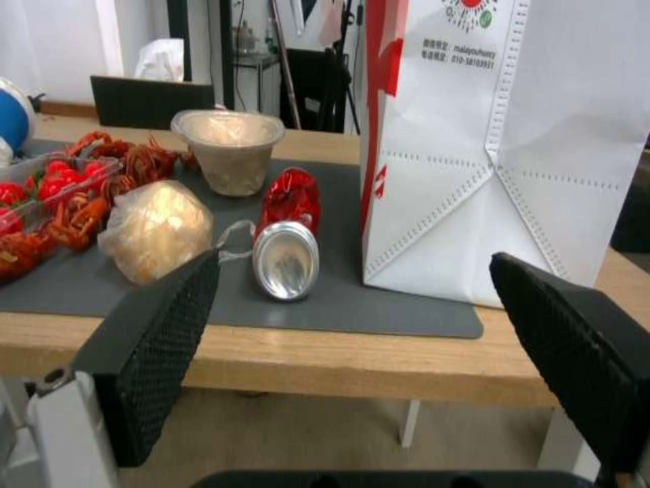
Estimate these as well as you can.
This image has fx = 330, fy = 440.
<question>Do you think the surface at (328, 386) or the surface at (376, 65) is closer to the camera? Reply in plain English.</question>
<answer>Of the surface at (328, 386) and the surface at (376, 65), the camera is closer to the surface at (328, 386).</answer>
<question>Verify: the surface at (248, 192) has smaller depth from the camera than the surface at (185, 211). (Y/N)</question>
<answer>N</answer>
<question>Has the surface at (42, 89) got more than 46 centimetres of space between it and the camera? (Y/N)</question>
<answer>Y</answer>
